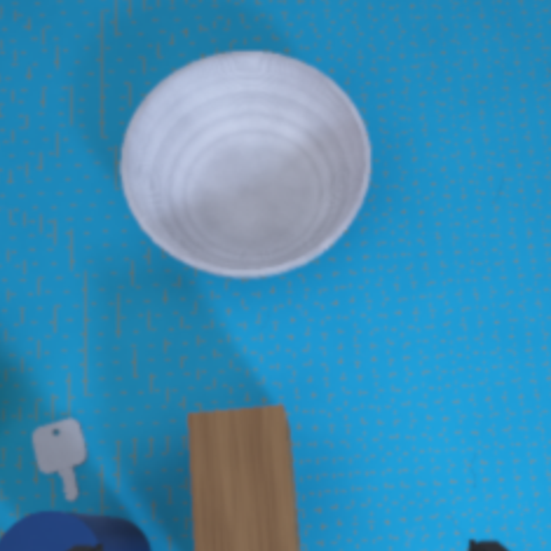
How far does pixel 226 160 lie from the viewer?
39.7 cm

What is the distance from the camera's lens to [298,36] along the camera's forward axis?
1.429 feet

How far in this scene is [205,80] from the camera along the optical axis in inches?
15.28

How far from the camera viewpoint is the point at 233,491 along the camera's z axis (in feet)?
0.850

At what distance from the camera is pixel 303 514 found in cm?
30.8

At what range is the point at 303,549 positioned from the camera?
0.984 ft

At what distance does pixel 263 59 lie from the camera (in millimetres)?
382
